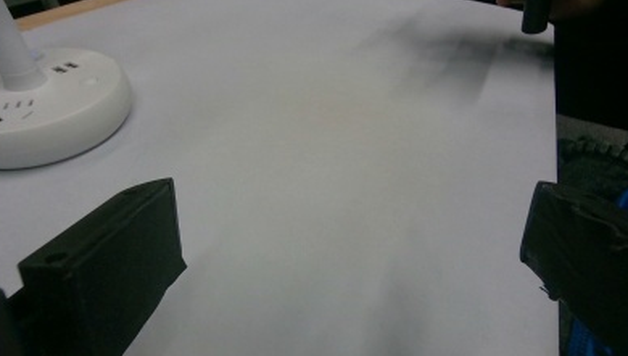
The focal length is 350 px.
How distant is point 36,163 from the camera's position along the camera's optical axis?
0.213m

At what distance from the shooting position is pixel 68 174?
21.4 cm

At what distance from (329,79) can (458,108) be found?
0.379 ft

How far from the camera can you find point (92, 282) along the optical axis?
0.061m

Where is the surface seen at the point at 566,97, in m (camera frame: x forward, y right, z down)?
(1.118, 0.819, -0.261)

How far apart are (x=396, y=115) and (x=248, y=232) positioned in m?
0.160

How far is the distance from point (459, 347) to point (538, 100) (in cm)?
25.6

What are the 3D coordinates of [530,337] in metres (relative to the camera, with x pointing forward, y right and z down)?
(0.155, 0.097, 0.072)

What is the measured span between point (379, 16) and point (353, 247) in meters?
0.359

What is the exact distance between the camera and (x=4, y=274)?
0.165 metres

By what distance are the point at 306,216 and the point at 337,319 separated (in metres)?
0.062

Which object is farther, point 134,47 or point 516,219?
point 134,47

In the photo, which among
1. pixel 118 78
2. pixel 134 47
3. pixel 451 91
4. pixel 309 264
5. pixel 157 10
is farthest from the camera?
pixel 157 10

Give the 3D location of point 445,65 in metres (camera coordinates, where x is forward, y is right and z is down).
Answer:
(0.354, 0.134, -0.115)

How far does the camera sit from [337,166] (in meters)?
0.233

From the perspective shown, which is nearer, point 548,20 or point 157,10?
point 548,20

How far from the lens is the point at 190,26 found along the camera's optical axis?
394 mm

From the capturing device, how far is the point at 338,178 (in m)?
0.225

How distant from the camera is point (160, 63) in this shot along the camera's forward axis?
32.5 cm

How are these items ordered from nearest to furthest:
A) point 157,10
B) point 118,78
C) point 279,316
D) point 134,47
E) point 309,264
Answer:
point 279,316
point 309,264
point 118,78
point 134,47
point 157,10

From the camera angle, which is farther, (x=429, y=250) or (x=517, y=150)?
(x=517, y=150)

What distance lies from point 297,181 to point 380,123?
9.3 cm

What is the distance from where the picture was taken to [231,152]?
23.9cm
